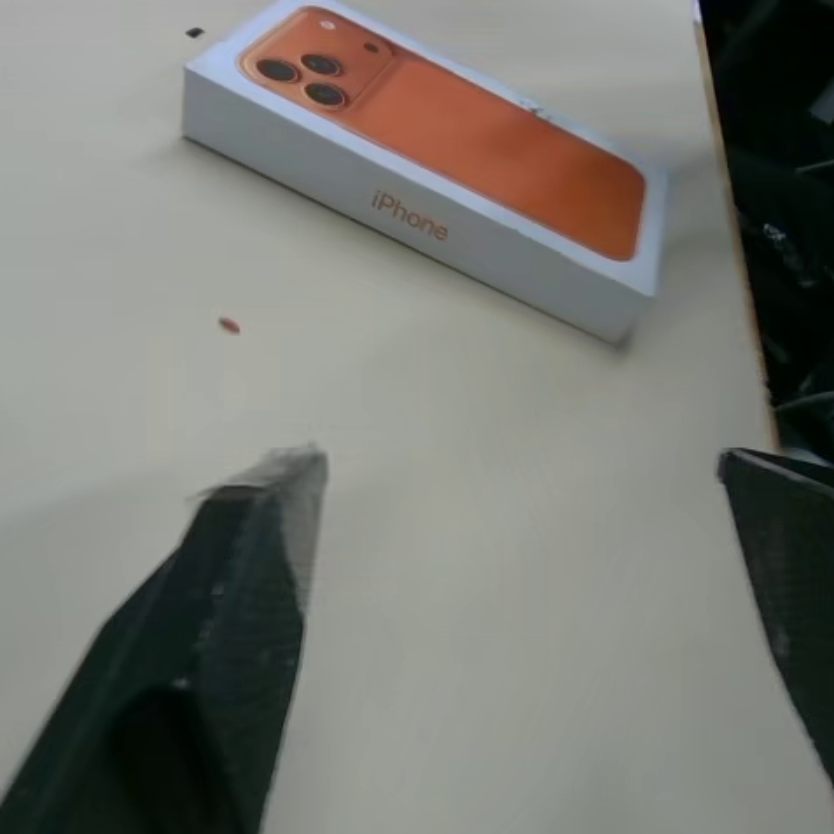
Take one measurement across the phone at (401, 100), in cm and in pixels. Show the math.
Real size: about 16.1 cm
Opposite edges: (267, 34), (640, 217)
Size in pixels = sqrt((640 - 267)^2 + (217 - 34)^2) = 415 px
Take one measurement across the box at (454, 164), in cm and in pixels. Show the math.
Real size: about 18.0 cm
Opposite edges: (215, 46), (658, 265)
Size in pixels = sqrt((658 - 215)^2 + (265 - 46)^2) = 494 px
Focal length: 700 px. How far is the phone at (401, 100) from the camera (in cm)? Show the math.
Depth = focal length * real size / size in pixels = 700 * 16.1 / 415 = 27.2 cm
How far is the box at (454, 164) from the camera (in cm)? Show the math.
Depth = focal length * real size / size in pixels = 700 * 18.0 / 494 = 25.5 cm
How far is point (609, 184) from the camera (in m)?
0.289
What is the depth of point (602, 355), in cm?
26.5
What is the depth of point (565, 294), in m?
0.258
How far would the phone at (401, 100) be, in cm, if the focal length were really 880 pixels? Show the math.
Depth = focal length * real size / size in pixels = 880 * 16.1 / 415 = 34.1 cm
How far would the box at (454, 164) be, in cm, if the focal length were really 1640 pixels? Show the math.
Depth = focal length * real size / size in pixels = 1640 * 18.0 / 494 = 59.8 cm
